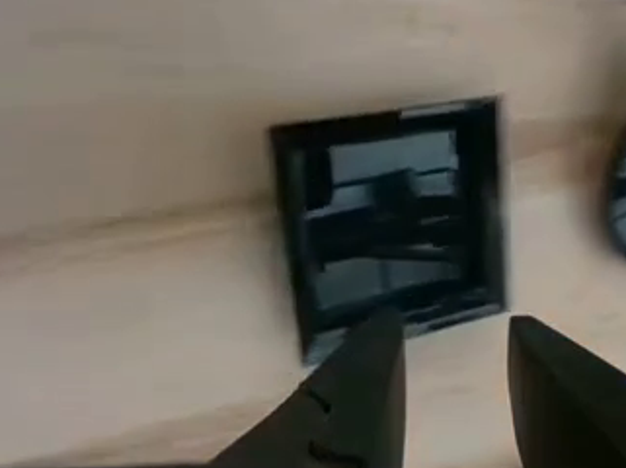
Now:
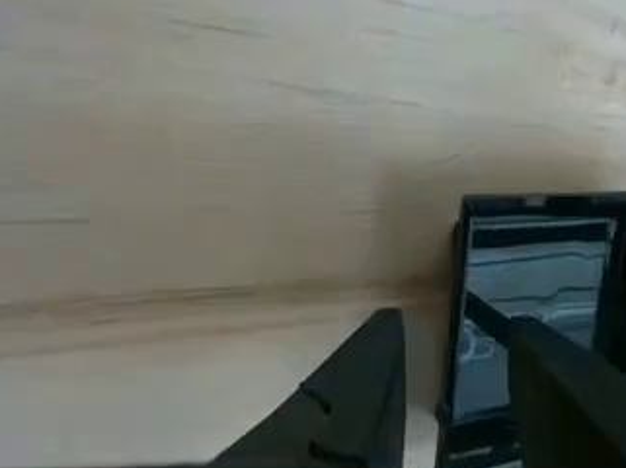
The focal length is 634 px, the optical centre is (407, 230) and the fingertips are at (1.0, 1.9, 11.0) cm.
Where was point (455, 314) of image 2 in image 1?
[290, 227]
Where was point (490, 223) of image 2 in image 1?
[308, 145]
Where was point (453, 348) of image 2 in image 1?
[296, 252]
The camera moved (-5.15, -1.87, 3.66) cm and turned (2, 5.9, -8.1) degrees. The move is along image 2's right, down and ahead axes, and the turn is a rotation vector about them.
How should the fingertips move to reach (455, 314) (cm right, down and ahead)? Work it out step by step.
In image 1: (290, 227)
Lens distortion: small
With the camera's turn undone = (290, 227) rotated by (-2, -5.9, 8.1) degrees = (221, 228)
Shift in x = 221 − 455 = -234 px
Pixels from centre = 221 − 407 = -186 px
Depth = (focal length × move right − pixels from centre × move ahead) ÷ shift = (634 × (-5.15) − (-186) × 3.66) ÷ (-234) = (-3265.1 − (-680.76)) ÷ (-234) = -2584.34 ÷ (-234) = 11.0 cm
Right of the camera = (x − centre x) × depth ÷ focal length = (455 − 407) × 11.0 ÷ 634 = 0.8 cm
Down from the camera = (y − centre y) × depth ÷ focal length = (314 − 230) × 11.0 ÷ 634 = 1.5 cm
Offset = (right, down, depth) − fingertips = (0.8, 1.5, 11.0) − (1.0, 1.9, 11.0) = (-0.2, -0.4, 0.0) cm
Is that point where the fingertips would close? yes
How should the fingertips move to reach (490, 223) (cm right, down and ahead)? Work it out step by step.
In image 1: (308, 145)
Lens distortion: small
With the camera's turn undone = (308, 145) rotated by (-2, -5.9, 8.1) degrees = (252, 148)
Shift in x = 252 − 490 = -238 px
Pixels from centre = 252 − 407 = -155 px
Depth = (focal length × move right − pixels from centre × move ahead) ÷ shift = (634 × (-5.15) − (-155) × 3.66) ÷ (-238) = (-3265.1 − (-567.3)) ÷ (-238) = -2697.8 ÷ (-238) = 11.3 cm
Right of the camera = (x − centre x) × depth ÷ focal length = (490 − 407) × 11.3 ÷ 634 = 1.5 cm
Down from the camera = (y − centre y) × depth ÷ focal length = (223 − 230) × 11.3 ÷ 634 = -0.1 cm
Offset = (right, down, depth) − fingertips = (1.5, -0.1, 11.3) − (1.0, 1.9, 11.0) = (0.5, -2.0, 0.3) cm
Is that point where the fingertips would close? maybe
